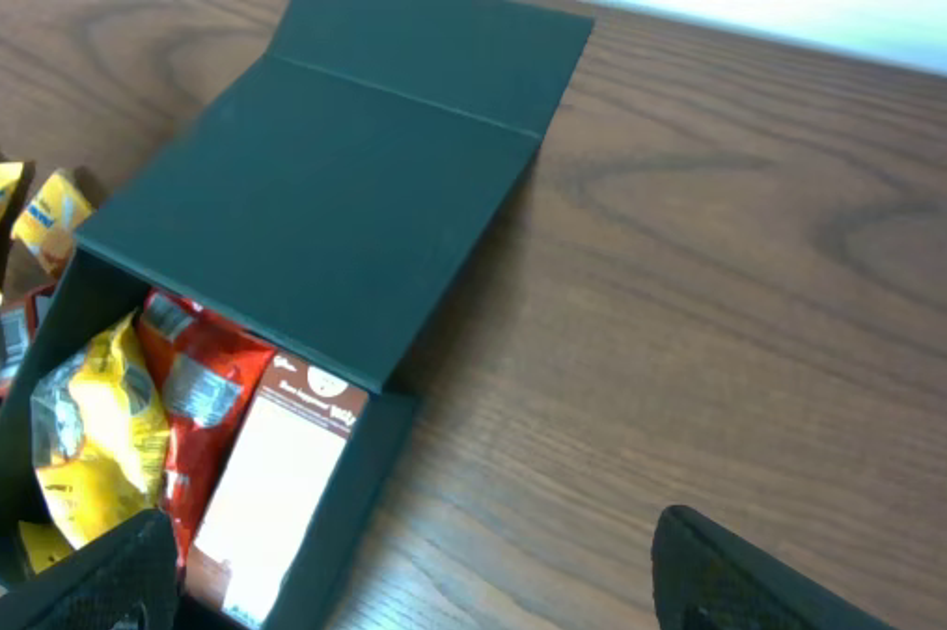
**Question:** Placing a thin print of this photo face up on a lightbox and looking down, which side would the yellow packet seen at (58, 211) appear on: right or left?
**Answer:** Left

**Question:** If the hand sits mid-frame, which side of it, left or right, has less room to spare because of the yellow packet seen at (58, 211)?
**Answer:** Left

